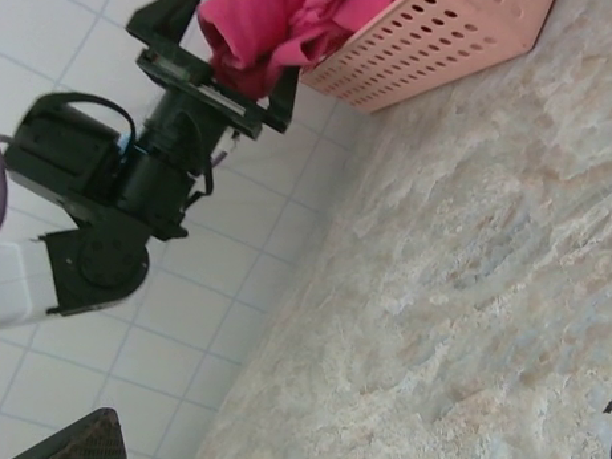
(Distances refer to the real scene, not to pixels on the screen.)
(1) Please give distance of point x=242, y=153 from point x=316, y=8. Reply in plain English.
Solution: roughly 23.6 cm
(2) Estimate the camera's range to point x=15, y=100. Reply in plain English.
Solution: Looks like 55.2 cm.
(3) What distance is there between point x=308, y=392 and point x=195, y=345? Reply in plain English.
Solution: Somewhere around 27.5 cm.
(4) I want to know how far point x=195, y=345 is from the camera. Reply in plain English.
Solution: Its depth is about 62.6 cm.
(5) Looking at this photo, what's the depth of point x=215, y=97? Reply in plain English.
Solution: 40.8 cm from the camera.
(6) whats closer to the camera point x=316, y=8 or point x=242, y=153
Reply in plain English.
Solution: Point x=316, y=8 is the nearer one.
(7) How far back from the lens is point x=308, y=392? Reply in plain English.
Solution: Looks like 38.5 cm.
